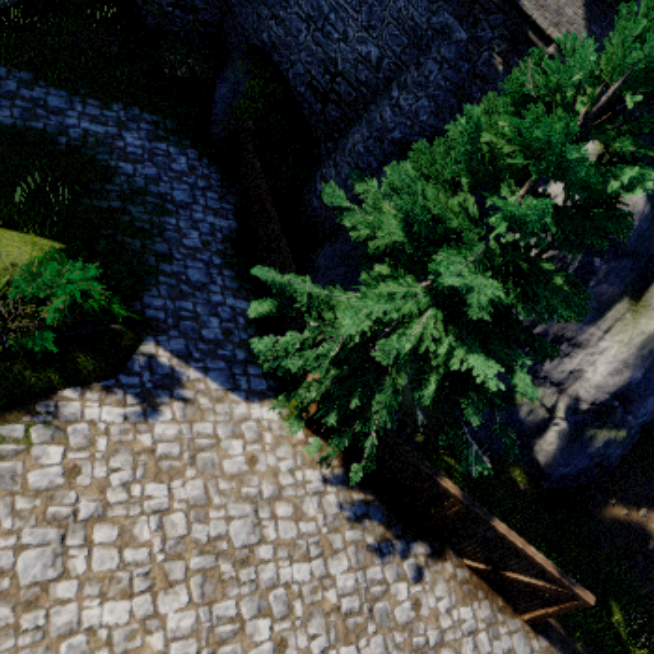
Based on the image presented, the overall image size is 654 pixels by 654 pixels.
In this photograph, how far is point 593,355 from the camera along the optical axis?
47.0 ft

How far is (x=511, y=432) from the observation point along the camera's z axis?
1132cm

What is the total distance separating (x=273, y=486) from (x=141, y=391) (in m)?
2.76

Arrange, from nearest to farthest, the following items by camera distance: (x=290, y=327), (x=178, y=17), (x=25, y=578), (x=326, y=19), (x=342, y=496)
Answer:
1. (x=25, y=578)
2. (x=342, y=496)
3. (x=290, y=327)
4. (x=326, y=19)
5. (x=178, y=17)

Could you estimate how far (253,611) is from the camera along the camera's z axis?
32.4ft

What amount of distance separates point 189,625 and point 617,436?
1106 centimetres

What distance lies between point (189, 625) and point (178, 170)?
34.6ft

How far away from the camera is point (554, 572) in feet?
37.1

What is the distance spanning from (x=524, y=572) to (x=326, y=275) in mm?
8128

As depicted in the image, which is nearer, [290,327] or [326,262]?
[290,327]

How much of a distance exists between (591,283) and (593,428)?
4.14 metres

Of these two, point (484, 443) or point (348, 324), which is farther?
point (484, 443)

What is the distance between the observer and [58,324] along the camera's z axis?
34.1ft

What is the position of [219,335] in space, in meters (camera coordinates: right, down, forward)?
(-2.04, 0.05, 12.68)

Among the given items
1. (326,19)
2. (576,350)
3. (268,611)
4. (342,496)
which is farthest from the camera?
(326,19)

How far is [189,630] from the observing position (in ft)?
30.6

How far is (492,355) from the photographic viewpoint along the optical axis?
9.32 m

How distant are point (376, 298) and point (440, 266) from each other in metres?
1.39

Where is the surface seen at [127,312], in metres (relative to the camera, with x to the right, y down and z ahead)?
(-3.40, -0.37, 11.35)

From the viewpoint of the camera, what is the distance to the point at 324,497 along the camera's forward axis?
1154cm

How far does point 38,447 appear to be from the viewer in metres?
9.53

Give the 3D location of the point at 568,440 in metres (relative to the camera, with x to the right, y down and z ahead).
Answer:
(6.34, 2.86, 15.37)

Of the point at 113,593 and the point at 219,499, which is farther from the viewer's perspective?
the point at 219,499
